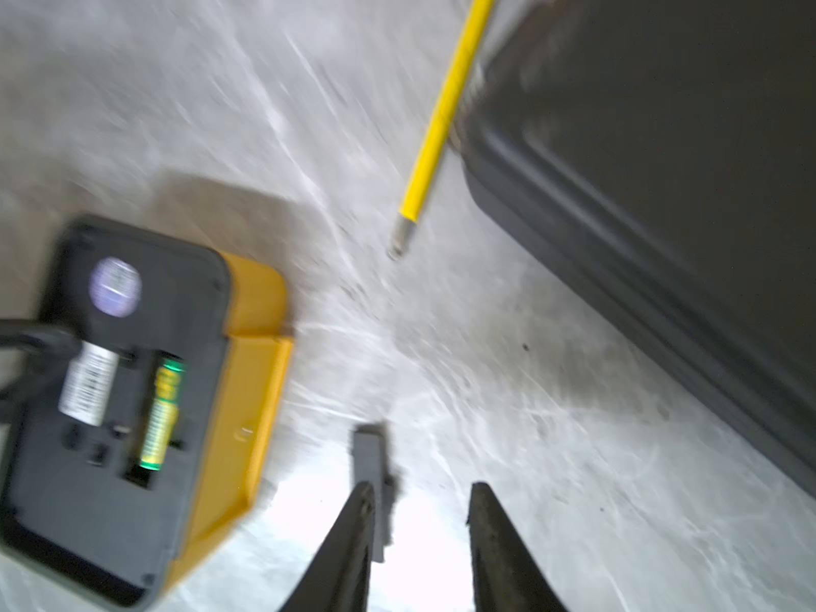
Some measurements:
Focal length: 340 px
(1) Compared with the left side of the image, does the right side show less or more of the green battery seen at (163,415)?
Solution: less
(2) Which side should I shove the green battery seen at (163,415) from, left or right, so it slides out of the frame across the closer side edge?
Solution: right
